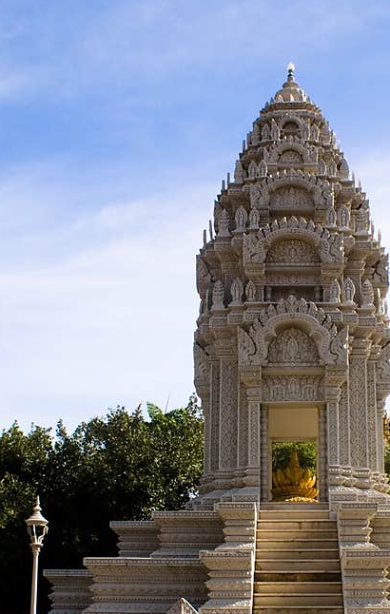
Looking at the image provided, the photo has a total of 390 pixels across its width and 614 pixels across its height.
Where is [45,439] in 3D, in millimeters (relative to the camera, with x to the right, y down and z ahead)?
(-5115, 4537, 34140)

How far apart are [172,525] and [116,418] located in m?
15.8

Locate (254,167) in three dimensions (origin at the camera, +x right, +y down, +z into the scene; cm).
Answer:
(141, -321, 2385)

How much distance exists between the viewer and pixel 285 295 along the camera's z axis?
22.0 metres

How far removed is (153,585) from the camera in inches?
702

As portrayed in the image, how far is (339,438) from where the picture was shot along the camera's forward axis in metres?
20.4

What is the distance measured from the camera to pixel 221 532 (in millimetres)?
19109

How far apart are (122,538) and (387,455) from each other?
21.1 metres

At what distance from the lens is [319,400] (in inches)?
818

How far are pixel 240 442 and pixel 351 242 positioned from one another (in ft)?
17.3

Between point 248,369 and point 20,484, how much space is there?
1381 centimetres

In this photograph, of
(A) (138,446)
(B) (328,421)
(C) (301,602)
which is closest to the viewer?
(C) (301,602)

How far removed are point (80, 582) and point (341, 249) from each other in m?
9.04

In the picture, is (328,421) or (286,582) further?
(328,421)

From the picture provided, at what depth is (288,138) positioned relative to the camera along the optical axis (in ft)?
77.9

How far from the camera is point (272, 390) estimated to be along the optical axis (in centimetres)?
2097

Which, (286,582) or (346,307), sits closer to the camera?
(286,582)

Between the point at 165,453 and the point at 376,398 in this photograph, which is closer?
the point at 376,398

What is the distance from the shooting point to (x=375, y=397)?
22241mm

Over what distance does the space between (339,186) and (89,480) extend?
14162 millimetres

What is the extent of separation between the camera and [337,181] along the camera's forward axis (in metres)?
23.6

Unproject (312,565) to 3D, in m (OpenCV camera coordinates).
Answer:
(2.11, 4.63, 17.47)

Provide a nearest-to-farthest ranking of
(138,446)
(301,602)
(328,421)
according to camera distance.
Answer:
(301,602)
(328,421)
(138,446)
